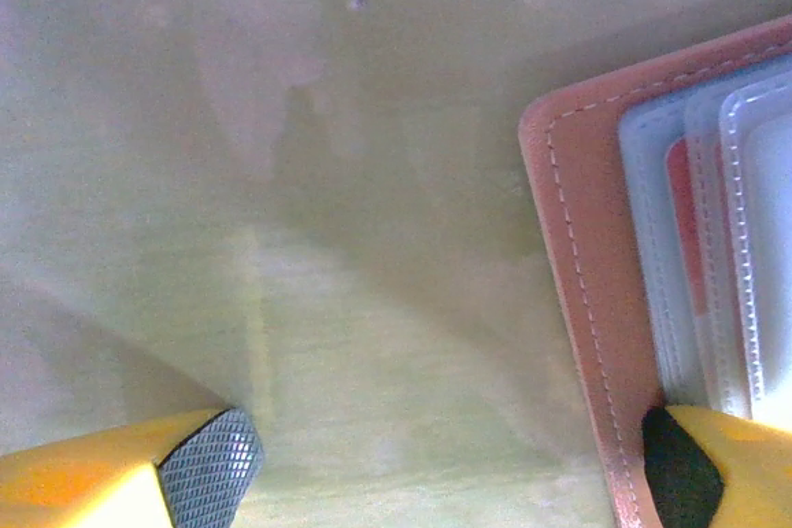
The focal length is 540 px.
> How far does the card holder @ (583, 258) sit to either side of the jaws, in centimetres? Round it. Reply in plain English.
The horizontal offset in the image from the tool tip to the card holder @ (583, 258) is 2 cm right.
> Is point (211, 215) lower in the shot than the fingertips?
No.
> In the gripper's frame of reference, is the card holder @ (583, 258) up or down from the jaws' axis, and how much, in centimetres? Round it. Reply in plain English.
Relative to where the jaws point in the wrist view, the card holder @ (583, 258) is 3 cm up.
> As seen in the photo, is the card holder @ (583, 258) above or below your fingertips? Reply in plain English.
The card holder @ (583, 258) appears above the fingertips in the photo.
